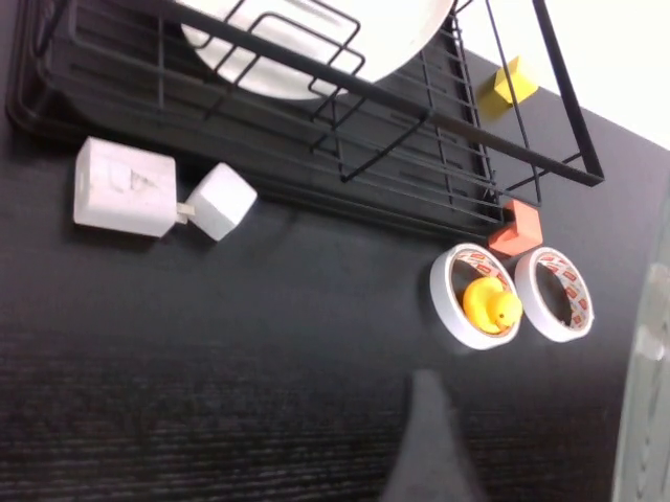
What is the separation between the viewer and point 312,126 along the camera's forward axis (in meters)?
0.515

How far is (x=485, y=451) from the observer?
499 mm

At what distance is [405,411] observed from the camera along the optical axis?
1.549 feet

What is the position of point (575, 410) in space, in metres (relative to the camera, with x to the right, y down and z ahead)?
(0.226, 0.140, 0.591)

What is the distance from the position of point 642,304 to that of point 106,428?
625 mm

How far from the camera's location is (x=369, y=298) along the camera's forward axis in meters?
0.502

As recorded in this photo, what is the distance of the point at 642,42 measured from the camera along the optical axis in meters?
0.849

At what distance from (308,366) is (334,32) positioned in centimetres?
24.4

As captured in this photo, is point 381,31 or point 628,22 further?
point 628,22

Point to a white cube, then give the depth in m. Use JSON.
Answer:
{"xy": [222, 202], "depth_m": 0.429}

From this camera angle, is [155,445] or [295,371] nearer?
[155,445]

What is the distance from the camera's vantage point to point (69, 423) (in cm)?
33.7

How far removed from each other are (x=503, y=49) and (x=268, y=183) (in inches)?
18.73

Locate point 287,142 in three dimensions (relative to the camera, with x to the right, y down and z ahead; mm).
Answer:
(-35, -95, 510)

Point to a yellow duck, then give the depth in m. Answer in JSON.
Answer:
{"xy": [492, 303], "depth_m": 0.545}

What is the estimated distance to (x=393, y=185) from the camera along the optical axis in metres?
0.568

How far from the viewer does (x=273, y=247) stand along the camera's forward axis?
1.534ft

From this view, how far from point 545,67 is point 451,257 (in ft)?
1.443
